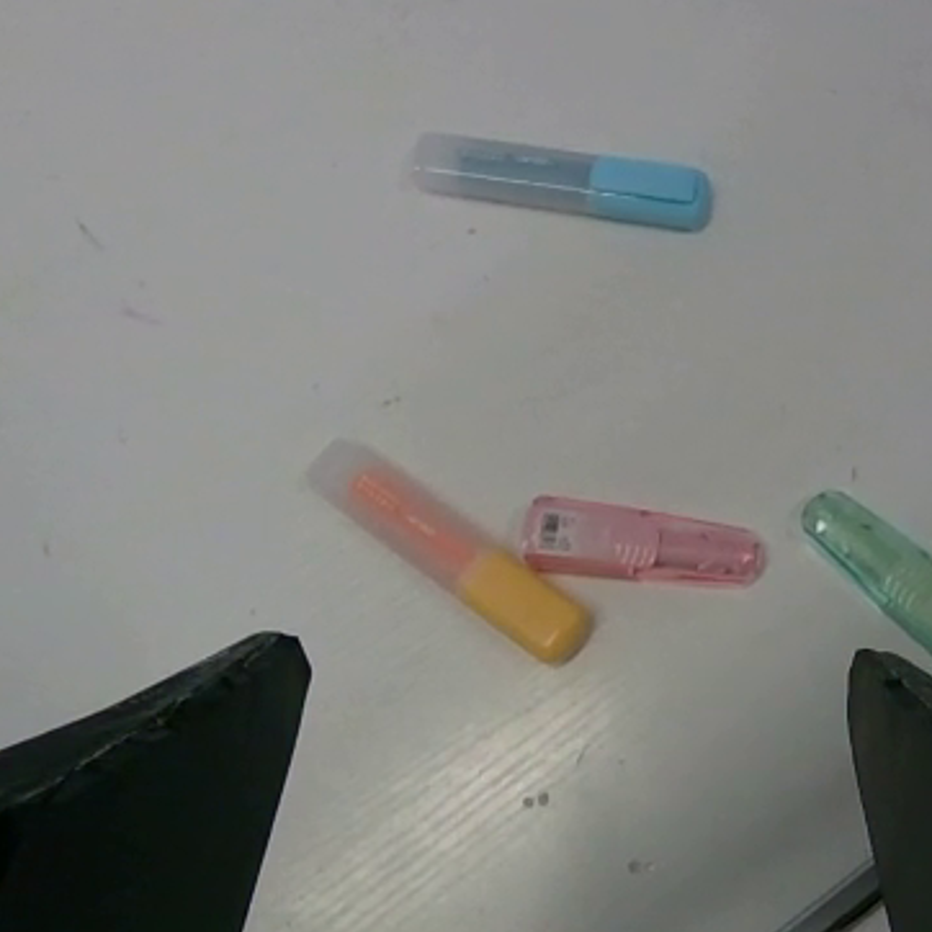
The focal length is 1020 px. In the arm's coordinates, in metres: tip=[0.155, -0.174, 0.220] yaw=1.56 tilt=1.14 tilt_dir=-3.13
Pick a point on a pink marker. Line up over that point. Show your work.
Pink marker: at (642, 536)
Going straight down, the gripper lands at: (616, 757)
Error right in the image ≈ 0.009 m
Error up in the image ≈ 0.076 m
Image right, in the arm's axes = (cos(yaw), sin(yaw)) = (cos(1.56), sin(1.56)) = (0.011, 1.000)
Image up, in the arm's axes = (-sin(yaw), cos(yaw)) = (-1.000, 0.011)
Move = error right × image right + error up × image up = 0.009 × (0.011, 1.000) + 0.076 × (-1.000, 0.011) = (-0.076, 0.010) m
New position = tip + move = (0.155, -0.174) + (-0.076, 0.010) = (0.079, -0.164) m
Distance to move = √((-0.076)² + 0.010²) = 0.077 m
Lined up to begin with (within 0.02 m)? 0.077 ≥ 0.02, so no
